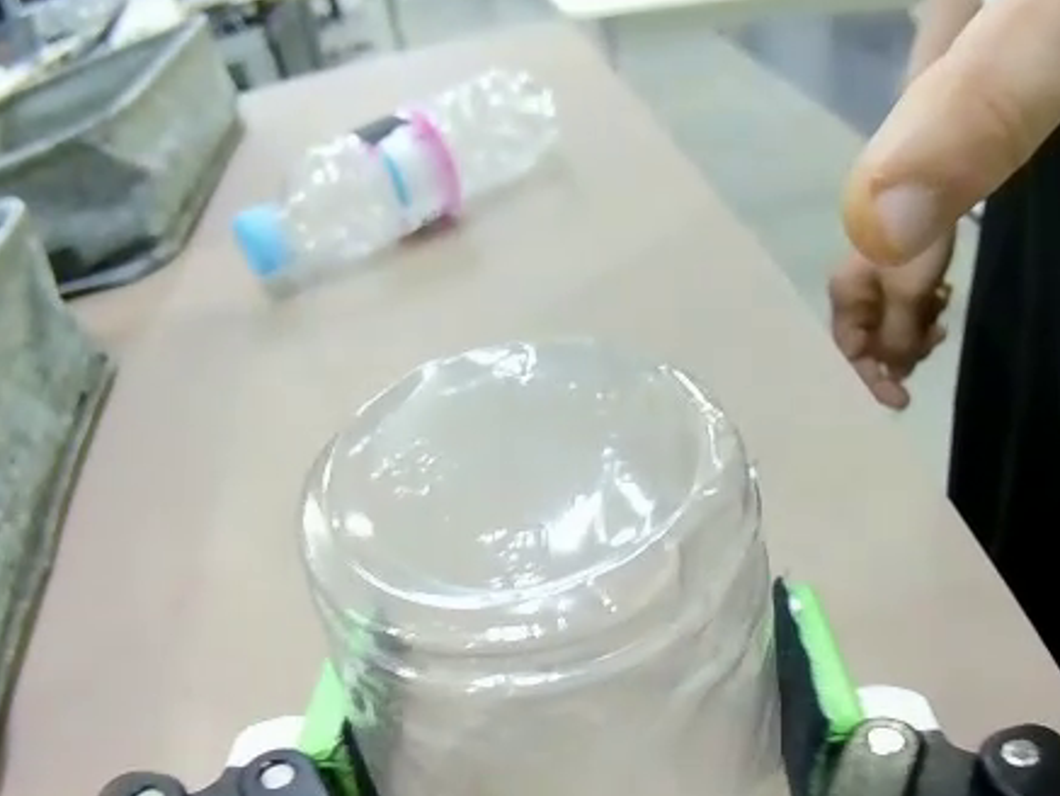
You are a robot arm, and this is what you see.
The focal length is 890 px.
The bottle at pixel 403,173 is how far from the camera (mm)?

Roughly 389 mm from the viewpoint.

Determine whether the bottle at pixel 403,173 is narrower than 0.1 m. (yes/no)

Yes.

